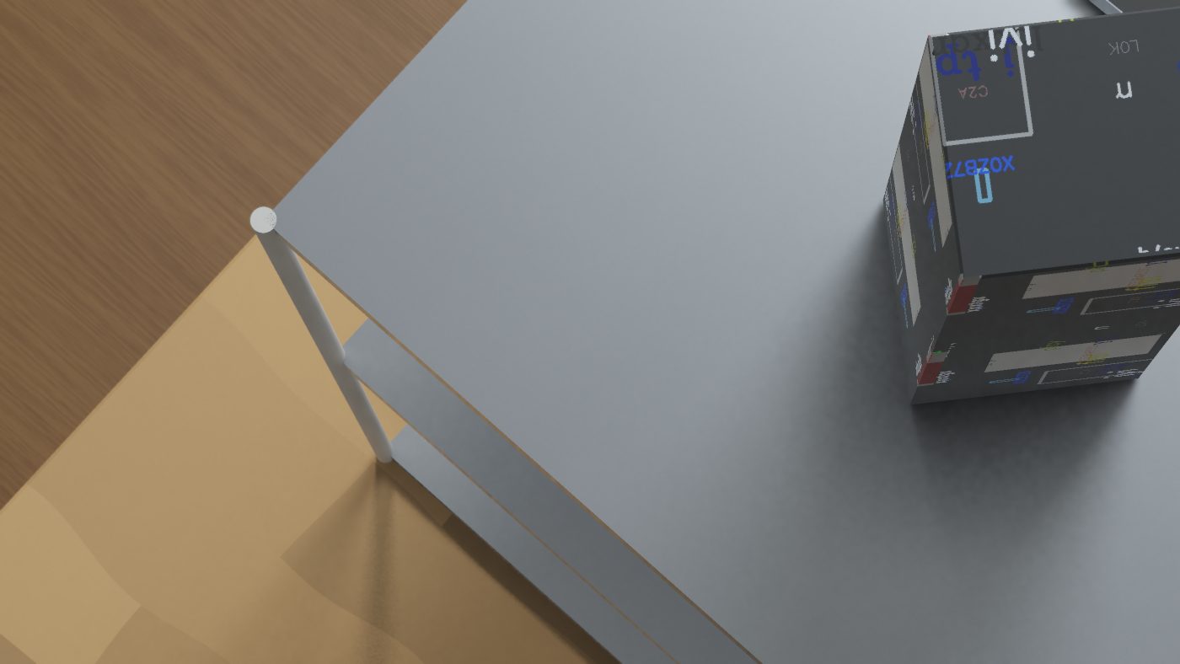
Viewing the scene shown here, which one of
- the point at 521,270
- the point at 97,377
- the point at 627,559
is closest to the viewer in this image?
the point at 521,270

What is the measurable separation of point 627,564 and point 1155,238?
46.1 cm

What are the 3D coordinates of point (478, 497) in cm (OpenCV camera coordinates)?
(-5.0, 7.4, 158.8)

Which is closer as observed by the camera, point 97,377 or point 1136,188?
point 1136,188

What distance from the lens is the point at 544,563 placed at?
158.2 centimetres

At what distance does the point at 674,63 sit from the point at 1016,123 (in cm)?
22.6

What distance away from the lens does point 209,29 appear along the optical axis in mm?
2497

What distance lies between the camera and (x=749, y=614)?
1.09 meters

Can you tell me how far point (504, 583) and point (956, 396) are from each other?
528 millimetres

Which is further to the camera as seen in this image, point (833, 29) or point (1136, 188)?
point (833, 29)

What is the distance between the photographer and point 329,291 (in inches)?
63.75

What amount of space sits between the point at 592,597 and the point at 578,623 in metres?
0.01

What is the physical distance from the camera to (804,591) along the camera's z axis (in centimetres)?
109.3

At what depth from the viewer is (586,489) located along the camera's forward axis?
1100mm

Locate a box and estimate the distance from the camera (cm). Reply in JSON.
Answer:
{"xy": [1038, 206], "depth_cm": 91.2}

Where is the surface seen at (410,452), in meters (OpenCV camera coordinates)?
(-0.080, 0.054, 1.592)

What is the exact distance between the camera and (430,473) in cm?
159.0

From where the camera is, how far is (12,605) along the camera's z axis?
62.84 inches
